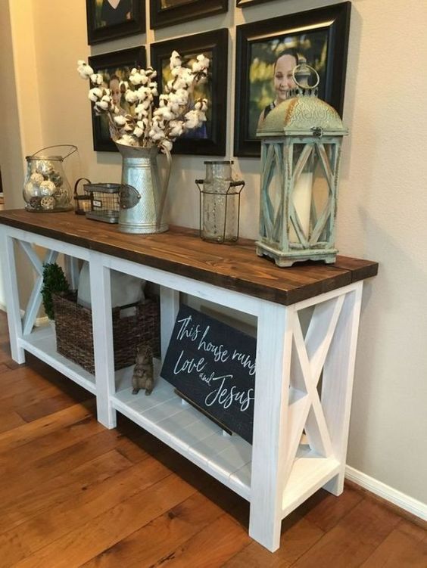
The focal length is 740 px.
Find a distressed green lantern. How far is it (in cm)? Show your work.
Pixel: (299, 176)
Edges: (290, 265), (303, 60)
Apparent size = √((303 − 290)² + (265 − 60)²) = 205 px
Real size ≈ 60.4 cm
Distance from the camera = focal length × real size ÷ apparent size = 740 × 60.4 ÷ 205 = 218.0 cm
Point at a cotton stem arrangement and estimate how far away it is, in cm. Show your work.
Pixel: (142, 103)
Edges: (94, 107), (206, 100)
Apparent size = √((206 − 94)² + (107 − 100)²) = 112 px
Real size ≈ 39.2 cm
Distance from the camera = focal length × real size ÷ apparent size = 740 × 39.2 ÷ 112 = 259.0 cm
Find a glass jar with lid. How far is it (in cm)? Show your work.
Pixel: (219, 203)
Edges: (219, 161), (219, 242)
Apparent size = 242 − 161 = 81 px
Real size ≈ 27.4 cm
Distance from the camera = focal length × real size ÷ apparent size = 740 × 27.4 ÷ 81 = 250.3 cm
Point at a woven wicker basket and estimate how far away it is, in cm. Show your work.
Pixel: (122, 330)
Edges: (55, 329), (159, 333)
Apparent size = √((159 − 55)² + (333 − 329)²) = 104 px
Real size ≈ 41.4 cm
Distance from the camera = focal length × real size ÷ apparent size = 740 × 41.4 ÷ 104 = 294.6 cm
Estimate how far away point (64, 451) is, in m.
2.653
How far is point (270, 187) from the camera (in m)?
2.255
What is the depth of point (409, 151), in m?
2.184
